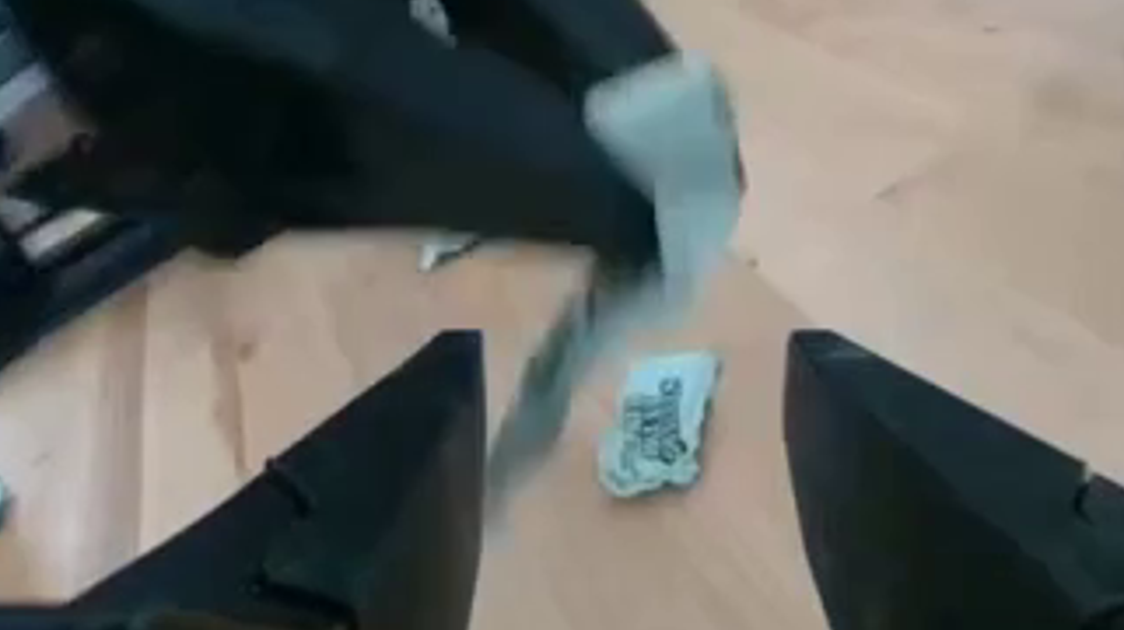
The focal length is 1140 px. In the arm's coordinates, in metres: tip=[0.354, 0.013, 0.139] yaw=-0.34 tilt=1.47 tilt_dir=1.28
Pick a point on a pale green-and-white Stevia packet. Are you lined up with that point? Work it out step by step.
Pale green-and-white Stevia packet: pixel (663, 155)
Going straight down, the gripper lands at: (627, 374)
Error right in the image ≈ 0.013 m
Error up in the image ≈ 0.002 m
Image right, in the arm's axes = (cos(yaw), sin(yaw)) = (cos(-0.34), sin(-0.34)) = (0.943, -0.333)
Image up, in the arm's axes = (-sin(yaw), cos(yaw)) = (0.333, 0.943)
Move = error right × image right + error up × image up = 0.013 × (0.943, -0.333) + 0.002 × (0.333, 0.943) = (0.013, -0.002) m
New position = tip + move = (0.354, 0.013) + (0.013, -0.002) = (0.367, 0.011) m
Length of the move = √(0.013² + (-0.002)²) = 0.013 m
Lined up (within 0.02 m)? 0.013 < 0.02, so yes
